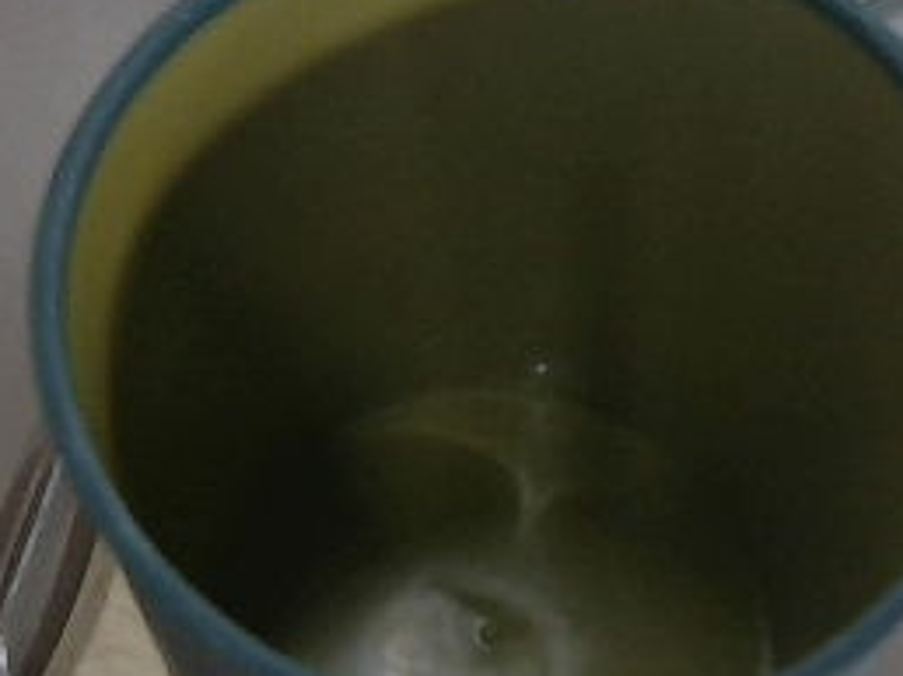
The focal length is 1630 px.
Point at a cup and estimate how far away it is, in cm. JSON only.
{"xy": [523, 373], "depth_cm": 18.6}
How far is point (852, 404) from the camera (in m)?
0.149
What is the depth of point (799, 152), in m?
0.143
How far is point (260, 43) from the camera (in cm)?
13.9
